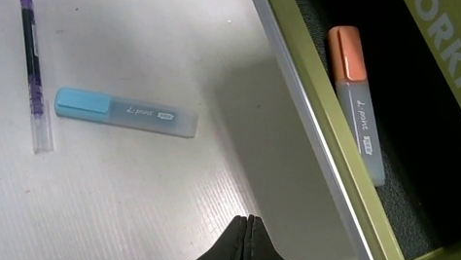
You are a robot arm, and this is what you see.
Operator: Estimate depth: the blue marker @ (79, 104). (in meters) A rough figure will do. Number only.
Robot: 0.31
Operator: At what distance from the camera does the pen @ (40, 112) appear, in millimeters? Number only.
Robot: 316
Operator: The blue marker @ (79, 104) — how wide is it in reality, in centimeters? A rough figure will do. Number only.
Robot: 2
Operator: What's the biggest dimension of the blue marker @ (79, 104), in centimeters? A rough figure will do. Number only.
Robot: 11
